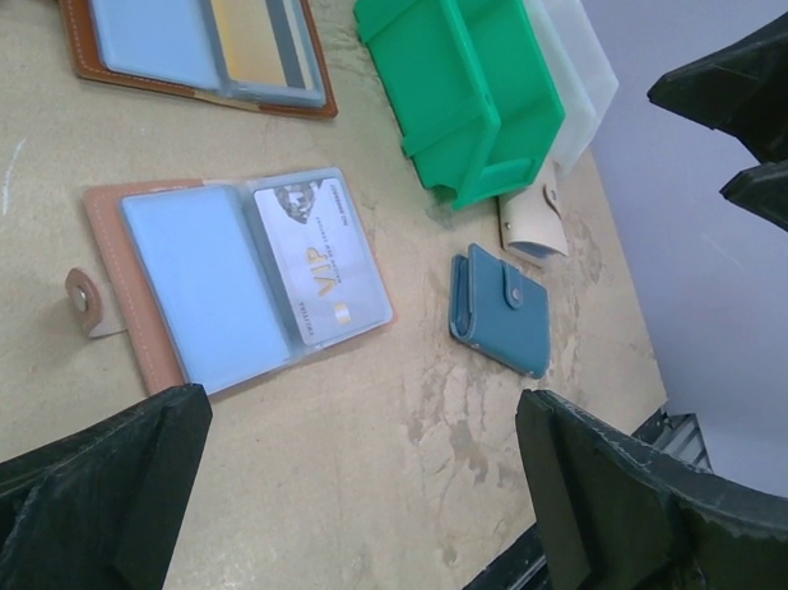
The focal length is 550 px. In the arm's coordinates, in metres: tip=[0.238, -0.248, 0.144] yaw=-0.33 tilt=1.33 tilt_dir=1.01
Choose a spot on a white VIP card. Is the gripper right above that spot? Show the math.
White VIP card: pixel (330, 277)
Going straight down, the gripper lands at: (160, 452)
Offset right in the image ≈ 0.068 m
Offset up in the image ≈ 0.100 m
Image right, in the arm's axes = (cos(yaw), sin(yaw)) = (cos(-0.33), sin(-0.33)) = (0.946, -0.324)
Image up, in the arm's axes = (-sin(yaw), cos(yaw)) = (0.324, 0.946)
Move = offset right × image right + offset up × image up = 0.068 × (0.946, -0.324) + 0.100 × (0.324, 0.946) = (0.097, 0.073) m
New position = tip + move = (0.238, -0.248) + (0.097, 0.073) = (0.335, -0.175) m
Distance to move = √(0.097² + 0.073²) = 0.121 m
Lined up (within 0.02 m)? 0.121 ≥ 0.02, so no
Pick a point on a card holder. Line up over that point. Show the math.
Card holder: pixel (499, 306)
Going straight down, the gripper lands at: (160, 452)
Offset right in the image ≈ 0.229 m
Offset up in the image ≈ 0.130 m
Image right, in the arm's axes = (cos(yaw), sin(yaw)) = (cos(-0.33), sin(-0.33)) = (0.946, -0.324)
Image up, in the arm's axes = (-sin(yaw), cos(yaw)) = (0.324, 0.946)
Move = offset right × image right + offset up × image up = 0.229 × (0.946, -0.324) + 0.130 × (0.324, 0.946) = (0.259, 0.049) m
New position = tip + move = (0.238, -0.248) + (0.259, 0.049) = (0.497, -0.199) m
Distance to move = √(0.259² + 0.049²) = 0.264 m
Lined up to begin with (within 0.02 m)? 0.264 ≥ 0.02, so no
